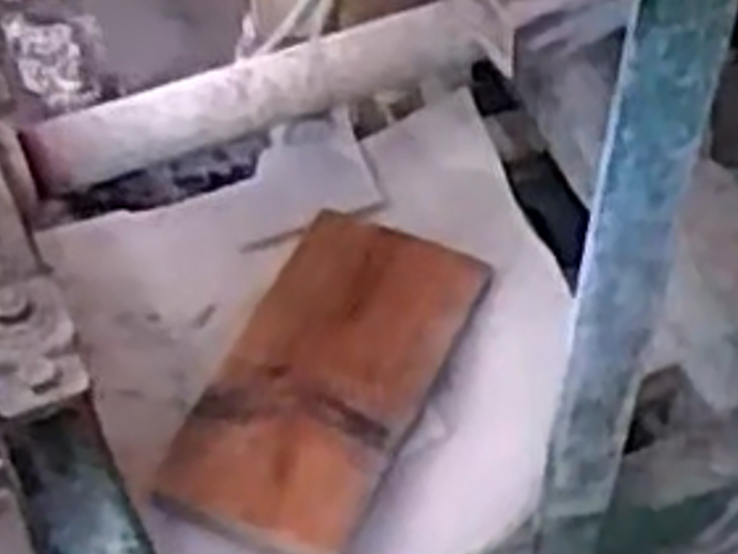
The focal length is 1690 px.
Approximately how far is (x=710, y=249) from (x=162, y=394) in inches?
14.08

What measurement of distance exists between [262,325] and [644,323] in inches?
12.52

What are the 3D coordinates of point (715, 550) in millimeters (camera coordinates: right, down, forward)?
(232, 183, 1115)

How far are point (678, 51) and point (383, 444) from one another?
0.40 metres

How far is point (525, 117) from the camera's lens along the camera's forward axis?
1222 mm

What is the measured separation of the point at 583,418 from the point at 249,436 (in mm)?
230

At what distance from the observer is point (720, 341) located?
108.7 cm

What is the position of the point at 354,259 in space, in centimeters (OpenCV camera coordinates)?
(-0.9, -1.1, 112.2)

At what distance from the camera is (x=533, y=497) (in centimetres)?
97.5

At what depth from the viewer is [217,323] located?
3.637 ft

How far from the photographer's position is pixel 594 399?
0.88 m

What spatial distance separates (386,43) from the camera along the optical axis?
0.94 meters

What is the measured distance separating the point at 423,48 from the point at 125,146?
0.574 feet

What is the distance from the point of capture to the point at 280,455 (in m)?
1.02

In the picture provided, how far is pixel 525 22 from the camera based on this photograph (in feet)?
2.62

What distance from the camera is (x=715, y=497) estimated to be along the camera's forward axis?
1.07m

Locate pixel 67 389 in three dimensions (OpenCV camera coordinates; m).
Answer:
(-0.156, 0.058, 0.888)
